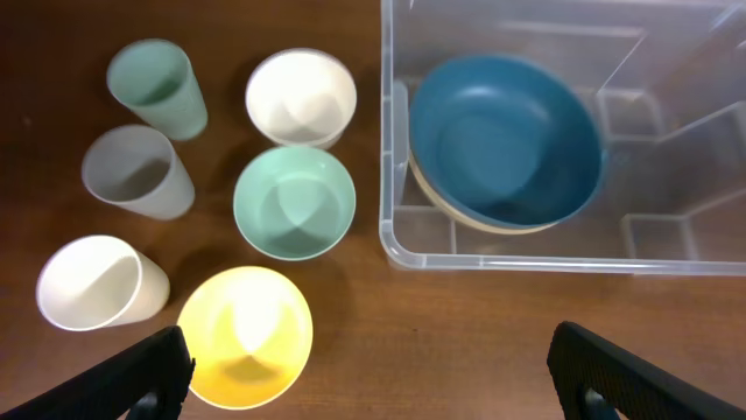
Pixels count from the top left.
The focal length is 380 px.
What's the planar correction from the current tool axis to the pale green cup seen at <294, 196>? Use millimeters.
It's 89mm left and 98mm down in the gripper's frame.
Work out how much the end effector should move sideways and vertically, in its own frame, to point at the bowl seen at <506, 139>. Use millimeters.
Aligning the claw with the bowl seen at <506, 139> in gripper coordinates takes 151mm right and 45mm down.
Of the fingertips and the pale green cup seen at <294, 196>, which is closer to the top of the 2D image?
The pale green cup seen at <294, 196> is closer to the top edge than the fingertips.
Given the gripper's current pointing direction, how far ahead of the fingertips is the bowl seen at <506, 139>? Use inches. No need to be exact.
It's 14in.
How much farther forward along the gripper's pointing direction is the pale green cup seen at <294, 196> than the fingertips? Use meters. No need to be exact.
Estimated 0.31m.
